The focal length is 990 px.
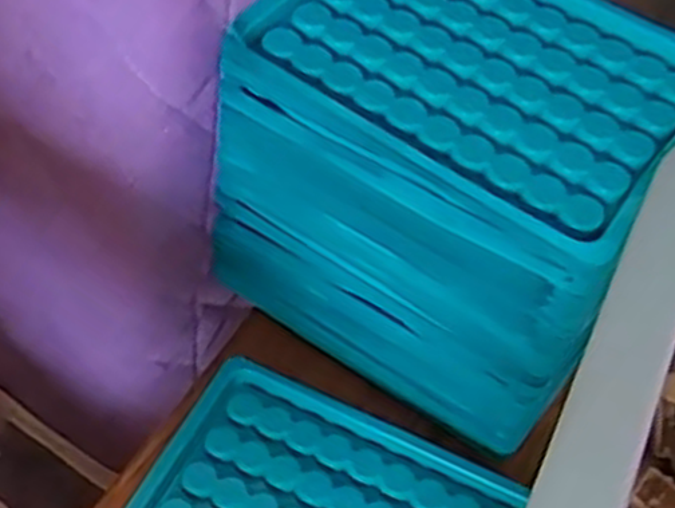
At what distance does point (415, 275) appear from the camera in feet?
1.02

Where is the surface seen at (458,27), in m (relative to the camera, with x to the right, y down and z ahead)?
(0.037, -0.070, 0.318)

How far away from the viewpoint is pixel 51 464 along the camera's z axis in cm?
44.7

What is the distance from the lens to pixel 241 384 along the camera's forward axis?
345mm

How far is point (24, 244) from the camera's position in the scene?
1.225 ft

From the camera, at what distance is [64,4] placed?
30.4cm

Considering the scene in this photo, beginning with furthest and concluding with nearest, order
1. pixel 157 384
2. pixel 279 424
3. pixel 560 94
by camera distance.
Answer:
1. pixel 157 384
2. pixel 279 424
3. pixel 560 94

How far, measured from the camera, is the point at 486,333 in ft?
1.01

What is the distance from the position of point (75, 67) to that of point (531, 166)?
145 millimetres

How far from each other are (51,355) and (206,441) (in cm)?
11.0

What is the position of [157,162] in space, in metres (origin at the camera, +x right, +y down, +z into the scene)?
(-0.060, -0.031, 0.330)

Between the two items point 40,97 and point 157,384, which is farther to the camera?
point 157,384

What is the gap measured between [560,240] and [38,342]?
0.23 meters

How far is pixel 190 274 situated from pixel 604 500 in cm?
20.6

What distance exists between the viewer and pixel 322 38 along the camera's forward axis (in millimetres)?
311

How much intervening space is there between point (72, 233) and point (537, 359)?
17.1 centimetres

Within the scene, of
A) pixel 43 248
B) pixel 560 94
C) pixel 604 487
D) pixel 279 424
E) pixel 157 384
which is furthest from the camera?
pixel 157 384

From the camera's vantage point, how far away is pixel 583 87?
12.00 inches

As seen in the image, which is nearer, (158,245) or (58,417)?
(158,245)

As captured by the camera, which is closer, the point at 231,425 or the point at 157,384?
the point at 231,425

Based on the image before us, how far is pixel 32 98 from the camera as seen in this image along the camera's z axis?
330 millimetres

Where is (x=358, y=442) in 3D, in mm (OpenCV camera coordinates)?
(7, 64, 334)

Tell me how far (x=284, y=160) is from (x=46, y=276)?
122mm
